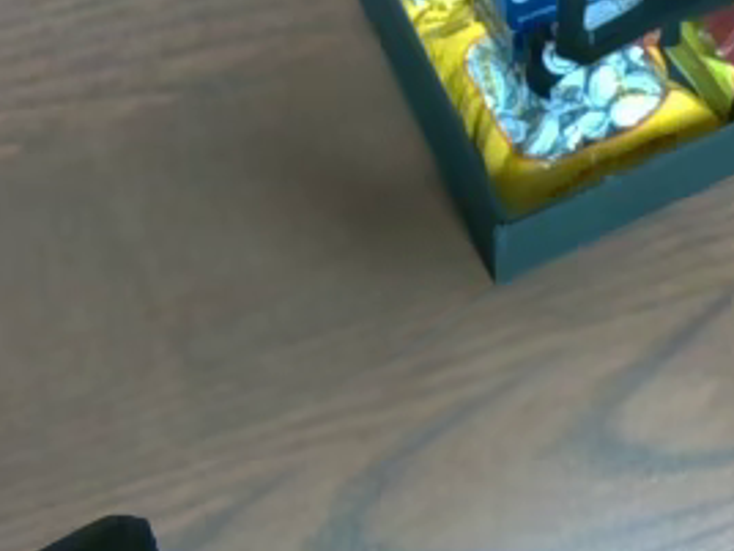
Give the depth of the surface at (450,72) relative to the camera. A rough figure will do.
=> 396 mm.
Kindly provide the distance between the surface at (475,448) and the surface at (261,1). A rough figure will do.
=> 238 mm.
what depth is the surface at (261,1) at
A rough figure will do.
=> 450 mm.
